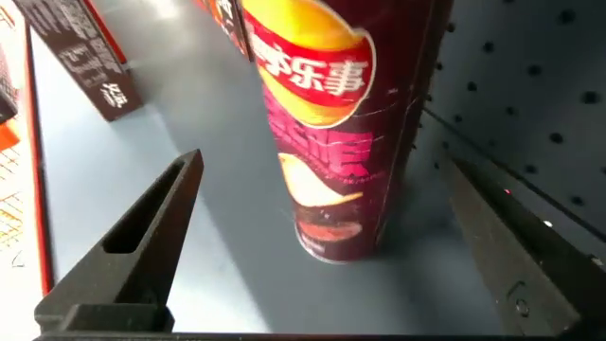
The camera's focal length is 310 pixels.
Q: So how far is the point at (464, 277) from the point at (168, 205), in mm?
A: About 214 mm apart.
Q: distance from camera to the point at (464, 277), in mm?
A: About 222 mm.
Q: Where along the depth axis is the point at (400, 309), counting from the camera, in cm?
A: 21.3 cm, roughly.
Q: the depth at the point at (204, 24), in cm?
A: It's about 47.1 cm away.
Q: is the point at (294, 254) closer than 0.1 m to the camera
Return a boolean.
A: False
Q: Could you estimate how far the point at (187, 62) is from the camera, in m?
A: Around 0.419 m.
